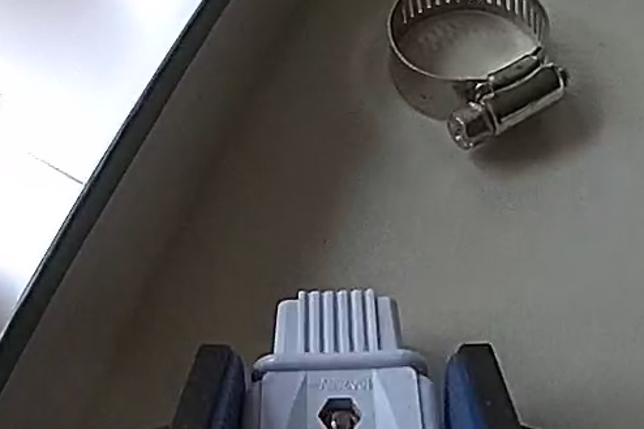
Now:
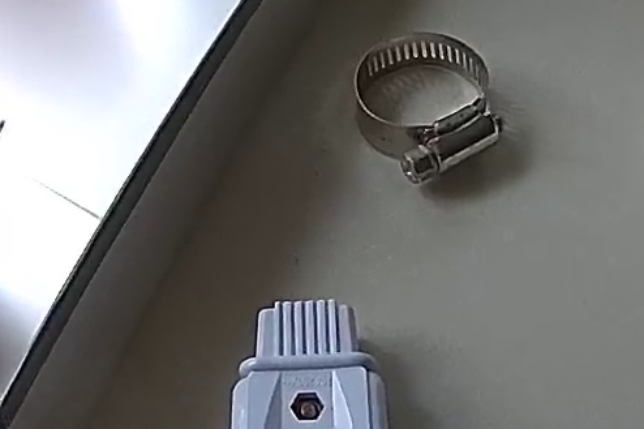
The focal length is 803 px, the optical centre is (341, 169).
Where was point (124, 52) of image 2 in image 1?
[120, 18]
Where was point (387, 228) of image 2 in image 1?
[432, 200]
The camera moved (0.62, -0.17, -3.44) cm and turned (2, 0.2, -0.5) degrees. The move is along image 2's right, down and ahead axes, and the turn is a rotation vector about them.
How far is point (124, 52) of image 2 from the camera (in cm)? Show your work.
Match in image 1: (120, 18)
Lens distortion: too large to triangulate
Depth ≈ 97.4 cm
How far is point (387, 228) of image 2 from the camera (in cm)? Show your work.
Match in image 1: (432, 200)
Lens distortion: small
With the camera's turn undone = (432, 200) rotated by (-2, -0.2, 0.5) degrees = (429, 229)
Shift in x = 429 − 387 = 42 px
Pixels from centre = 429 − 341 = 88 px
Depth = (focal length × move right − pixels from centre × move ahead) / shift = (803 × 0.62 − 88 × (-3.44)) / 42 = (497.86 − (-302.72)) / 42 = 800.58 / 42 = 19.1 cm
